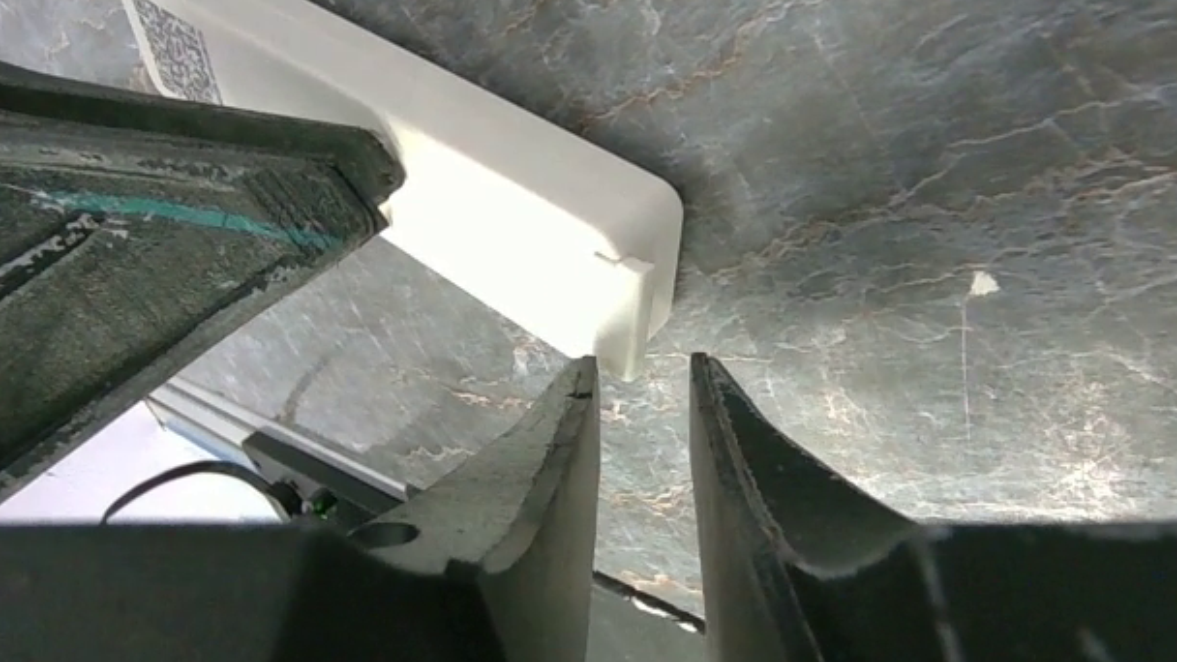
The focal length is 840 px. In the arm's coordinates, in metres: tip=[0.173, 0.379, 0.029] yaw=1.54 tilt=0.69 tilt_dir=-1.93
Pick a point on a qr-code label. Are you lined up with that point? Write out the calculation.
Qr-code label: pixel (175, 35)
Going straight down, the gripper lands at: (707, 317)
Gap right in the image ≈ -0.130 m
Gap up in the image ≈ 0.033 m
Image right, in the arm's axes = (cos(yaw), sin(yaw)) = (cos(1.54), sin(1.54)) = (0.031, 1.000)
Image up, in the arm's axes = (-sin(yaw), cos(yaw)) = (-1.000, 0.031)
Move = gap right * image right + gap up * image up = -0.130 * (0.031, 1.000) + 0.033 * (-1.000, 0.031) = (-0.037, -0.129) m
New position = tip + move = (0.173, 0.379) + (-0.037, -0.129) = (0.136, 0.250) m
Distance to move = sqrt((-0.037)^2 + (-0.129)^2) = 0.134 m
Lined up (within 0.02 m)? 0.134 >= 0.02, so no
